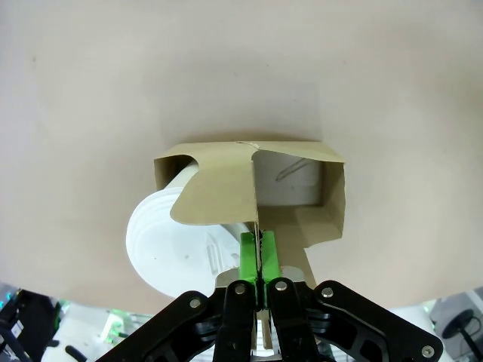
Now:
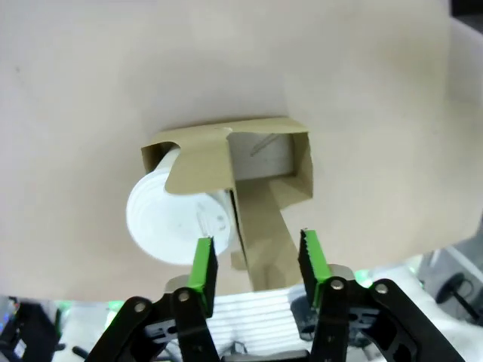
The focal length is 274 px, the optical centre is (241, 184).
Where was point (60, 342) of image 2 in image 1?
[55, 338]
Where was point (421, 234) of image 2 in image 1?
[443, 278]
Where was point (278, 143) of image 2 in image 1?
[308, 170]
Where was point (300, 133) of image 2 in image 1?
[335, 163]
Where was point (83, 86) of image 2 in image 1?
[99, 82]
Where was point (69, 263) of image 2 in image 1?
[70, 265]
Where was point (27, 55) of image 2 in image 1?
[44, 43]
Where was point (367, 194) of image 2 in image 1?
[396, 233]
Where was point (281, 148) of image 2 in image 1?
[311, 175]
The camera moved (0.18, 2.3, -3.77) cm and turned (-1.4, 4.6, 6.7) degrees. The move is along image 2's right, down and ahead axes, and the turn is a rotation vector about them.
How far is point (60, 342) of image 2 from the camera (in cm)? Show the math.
Same point in image 1: (55, 338)
Lens distortion: too large to triangulate
Depth ≈ 46.0 cm
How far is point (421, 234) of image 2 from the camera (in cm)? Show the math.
Same point in image 1: (443, 278)
Lens distortion: too large to triangulate
Depth ≈ 46.4 cm
